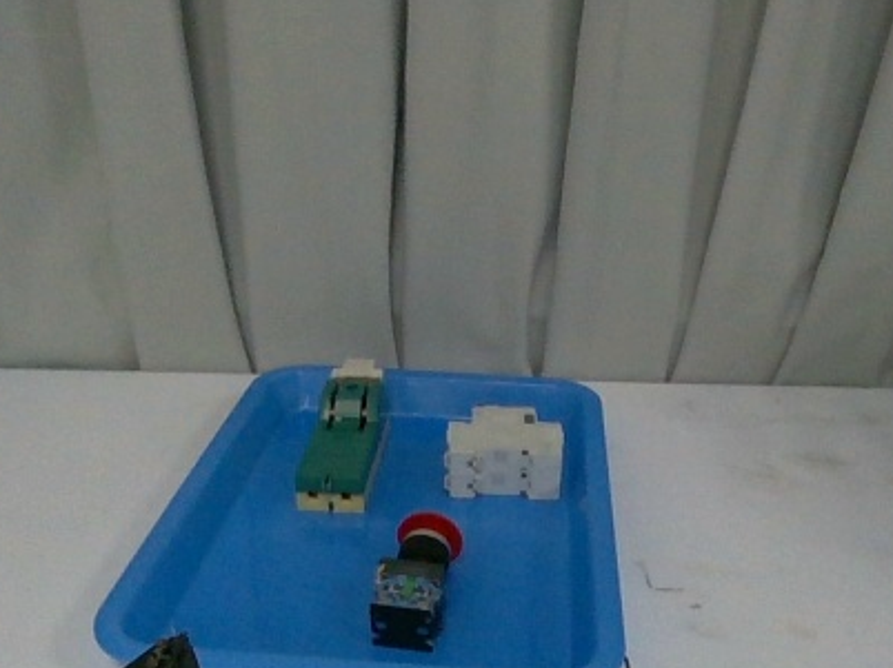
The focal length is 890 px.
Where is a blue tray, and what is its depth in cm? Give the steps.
Pixel: (265, 580)
Edges: (163, 516), (613, 544)
Size in the image = sqrt((613 - 163)^2 + (544 - 516)^2) = 451 px
True size ≈ 25.7 cm
Depth = focal length * true size / size in the image = 890 * 25.7 / 451 = 50.7 cm
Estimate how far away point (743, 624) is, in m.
0.49
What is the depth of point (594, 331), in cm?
70.8
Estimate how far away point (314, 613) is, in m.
0.49
